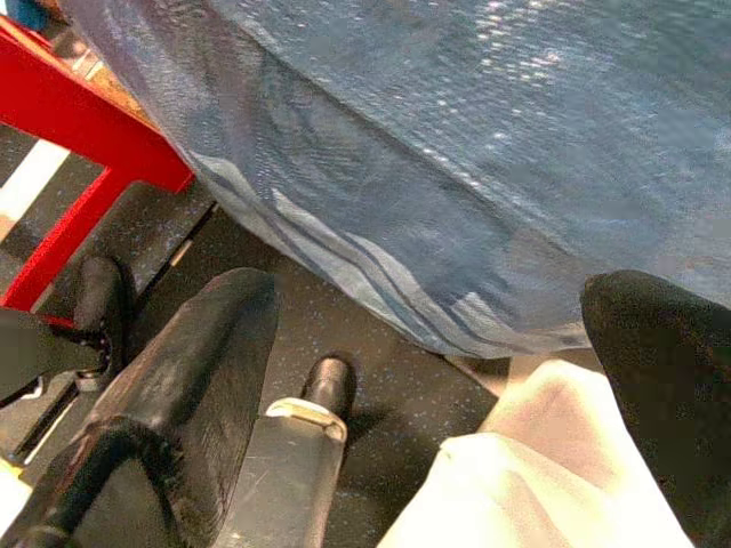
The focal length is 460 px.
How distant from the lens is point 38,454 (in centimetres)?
66.0

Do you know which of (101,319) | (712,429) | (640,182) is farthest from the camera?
(101,319)

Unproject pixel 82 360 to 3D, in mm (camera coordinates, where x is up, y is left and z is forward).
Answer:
(-110, 340, 553)

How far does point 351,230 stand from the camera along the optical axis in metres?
0.272

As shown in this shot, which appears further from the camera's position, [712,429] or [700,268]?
[700,268]

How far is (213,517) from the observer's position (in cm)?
6.8

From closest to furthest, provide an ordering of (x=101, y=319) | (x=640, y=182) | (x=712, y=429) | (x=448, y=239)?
1. (x=712, y=429)
2. (x=640, y=182)
3. (x=448, y=239)
4. (x=101, y=319)

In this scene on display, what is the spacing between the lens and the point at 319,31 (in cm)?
14.1

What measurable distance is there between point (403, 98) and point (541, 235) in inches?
2.61

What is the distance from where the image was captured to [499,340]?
280mm

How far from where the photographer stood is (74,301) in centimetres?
65.1

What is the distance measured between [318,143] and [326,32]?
0.208 ft

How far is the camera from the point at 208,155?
31.8 cm

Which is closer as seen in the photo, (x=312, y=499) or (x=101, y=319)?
(x=312, y=499)

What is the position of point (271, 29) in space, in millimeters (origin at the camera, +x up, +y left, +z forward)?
(78, 31, 150)

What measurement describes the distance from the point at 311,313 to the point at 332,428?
337mm

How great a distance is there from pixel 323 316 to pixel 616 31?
0.572 m

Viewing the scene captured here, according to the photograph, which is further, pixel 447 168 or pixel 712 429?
pixel 447 168

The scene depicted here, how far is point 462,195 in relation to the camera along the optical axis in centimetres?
16.7

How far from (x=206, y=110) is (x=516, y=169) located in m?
0.198

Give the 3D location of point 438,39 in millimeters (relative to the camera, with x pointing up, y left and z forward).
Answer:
(61, -19, 123)

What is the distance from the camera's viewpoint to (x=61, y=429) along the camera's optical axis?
2.175ft

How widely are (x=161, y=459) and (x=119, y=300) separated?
0.670 m
